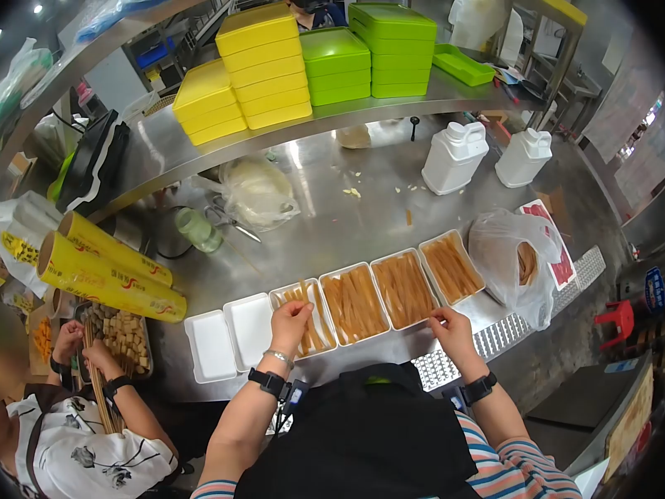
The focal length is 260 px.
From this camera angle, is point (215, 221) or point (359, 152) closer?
point (215, 221)

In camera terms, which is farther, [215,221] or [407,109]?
[215,221]

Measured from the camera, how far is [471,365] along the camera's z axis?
1.197ft

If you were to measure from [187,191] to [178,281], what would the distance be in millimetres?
303

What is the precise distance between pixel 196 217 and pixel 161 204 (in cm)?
34.2

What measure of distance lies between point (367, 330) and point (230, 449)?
0.37 meters

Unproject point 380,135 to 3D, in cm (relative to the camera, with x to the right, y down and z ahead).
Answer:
(17.0, -39.1, 81.0)

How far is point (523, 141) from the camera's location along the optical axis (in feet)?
1.63

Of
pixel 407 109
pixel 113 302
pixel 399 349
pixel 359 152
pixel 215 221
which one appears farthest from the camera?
pixel 359 152

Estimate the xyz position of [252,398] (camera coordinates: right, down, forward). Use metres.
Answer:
(-0.121, 0.232, 0.335)

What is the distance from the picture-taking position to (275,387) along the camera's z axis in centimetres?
36.5

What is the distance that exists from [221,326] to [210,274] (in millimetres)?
149

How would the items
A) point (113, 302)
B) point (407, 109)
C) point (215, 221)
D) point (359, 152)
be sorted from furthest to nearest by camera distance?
point (359, 152) → point (215, 221) → point (407, 109) → point (113, 302)

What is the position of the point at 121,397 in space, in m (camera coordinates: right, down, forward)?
(-0.412, 0.297, 0.309)

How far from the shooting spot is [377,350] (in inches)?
20.89

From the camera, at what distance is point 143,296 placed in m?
0.42

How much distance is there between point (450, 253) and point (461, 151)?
246 millimetres

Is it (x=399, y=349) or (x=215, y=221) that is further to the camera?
(x=215, y=221)

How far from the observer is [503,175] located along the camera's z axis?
0.62 meters

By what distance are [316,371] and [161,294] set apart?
39.9cm

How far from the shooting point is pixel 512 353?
1.10m

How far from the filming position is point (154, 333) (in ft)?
1.82

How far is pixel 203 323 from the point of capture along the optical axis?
54.8cm
